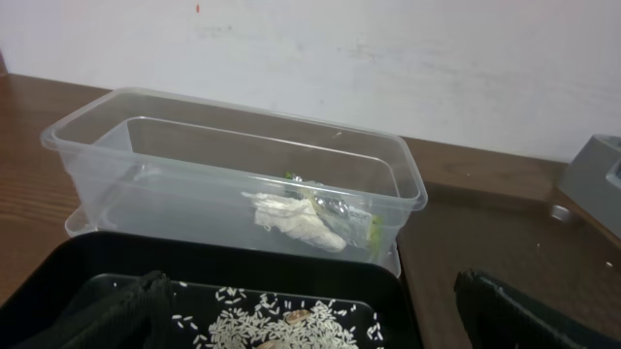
[request] Can you tell me whether point <128, 203> or point <333, 40> is closer to the camera?
[reply] point <128, 203>
[request] Depth estimate for point <249, 56>, please. Use cm. Digits only.
[reply] 54.7
[request] Camera-to-point <36, 54> range? Use cm. Digits only.
[reply] 55.5
[request] Quick one: depth of point <161, 267>? Use cm. Digits only.
[reply] 26.0
